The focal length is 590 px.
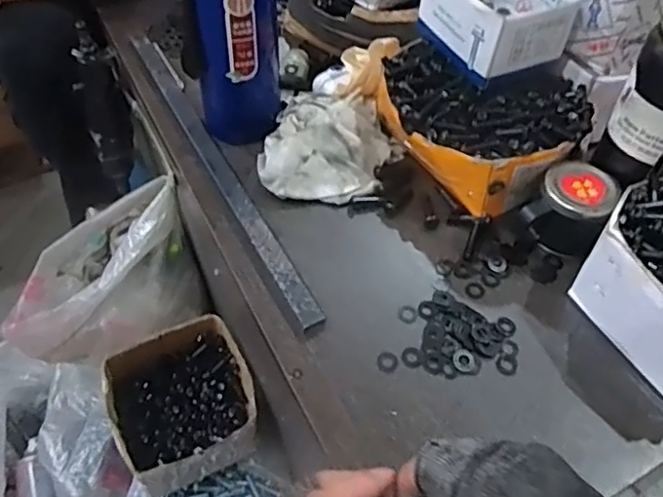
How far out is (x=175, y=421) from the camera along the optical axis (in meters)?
0.63

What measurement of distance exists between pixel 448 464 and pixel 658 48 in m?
0.33

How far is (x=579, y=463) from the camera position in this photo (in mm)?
407

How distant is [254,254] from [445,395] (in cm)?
18.7

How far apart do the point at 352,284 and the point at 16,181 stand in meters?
1.16

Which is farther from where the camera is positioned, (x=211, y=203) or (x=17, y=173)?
(x=17, y=173)

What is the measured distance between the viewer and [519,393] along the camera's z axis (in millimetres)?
436

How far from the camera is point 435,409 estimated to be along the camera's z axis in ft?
1.39

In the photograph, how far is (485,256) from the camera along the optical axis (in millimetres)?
506

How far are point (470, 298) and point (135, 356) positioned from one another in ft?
1.20

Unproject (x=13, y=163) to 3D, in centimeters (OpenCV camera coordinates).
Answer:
(-71.8, -19.4, 131.5)

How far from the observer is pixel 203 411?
64.1cm

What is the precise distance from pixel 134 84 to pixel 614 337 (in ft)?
1.84

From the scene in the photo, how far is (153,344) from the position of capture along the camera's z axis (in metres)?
0.64

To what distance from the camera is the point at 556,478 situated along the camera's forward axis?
290 mm

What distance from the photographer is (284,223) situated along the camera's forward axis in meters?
0.52

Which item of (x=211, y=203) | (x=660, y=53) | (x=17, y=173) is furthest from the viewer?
(x=17, y=173)

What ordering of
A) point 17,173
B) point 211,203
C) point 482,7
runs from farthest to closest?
point 17,173 → point 211,203 → point 482,7

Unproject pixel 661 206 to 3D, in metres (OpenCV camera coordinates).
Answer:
(0.240, -0.032, 0.433)

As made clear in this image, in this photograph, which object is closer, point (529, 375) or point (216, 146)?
point (529, 375)

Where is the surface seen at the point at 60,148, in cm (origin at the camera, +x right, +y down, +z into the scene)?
(-39.4, -14.6, 84.8)

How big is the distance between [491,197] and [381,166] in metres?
0.11

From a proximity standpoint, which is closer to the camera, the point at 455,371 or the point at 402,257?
the point at 455,371
